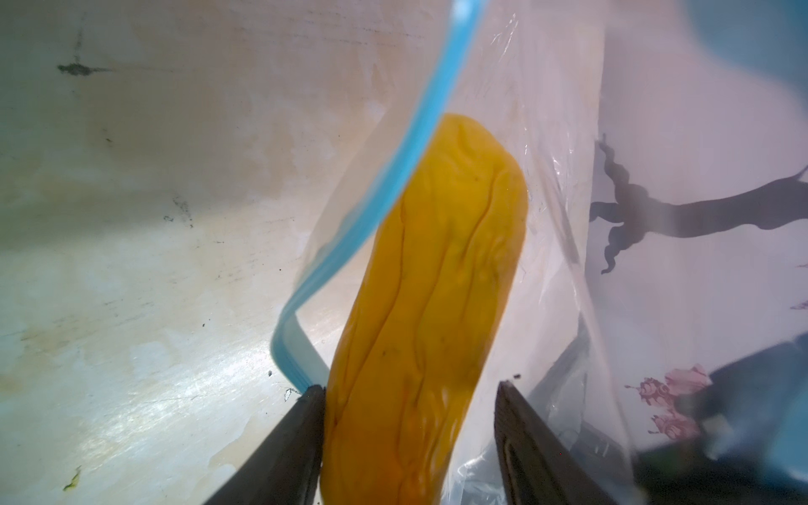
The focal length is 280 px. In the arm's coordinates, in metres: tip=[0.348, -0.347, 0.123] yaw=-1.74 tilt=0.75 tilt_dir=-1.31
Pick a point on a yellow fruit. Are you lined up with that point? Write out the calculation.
Yellow fruit: pixel (383, 386)
Spot straight below the gripper: (405, 403)
Offset right in the picture ≈ -0.014 m
Offset up in the picture ≈ 0.015 m
Picture right, in the arm's axes = (cos(yaw), sin(yaw)) = (cos(-1.74), sin(-1.74)) = (-0.168, -0.986)
Picture up, in the arm's axes = (-sin(yaw), cos(yaw)) = (0.986, -0.168)
Move = offset right × picture right + offset up × picture up = -0.014 × (-0.168, -0.986) + 0.015 × (0.986, -0.168) = (0.017, 0.011) m
Goal = tip + move = (0.348, -0.347) + (0.017, 0.011) = (0.365, -0.336) m
Length of the move = √(0.017² + 0.011²) = 0.02025 m
Lined up (within 0.02 m)? 0.02025 ≥ 0.02, so no
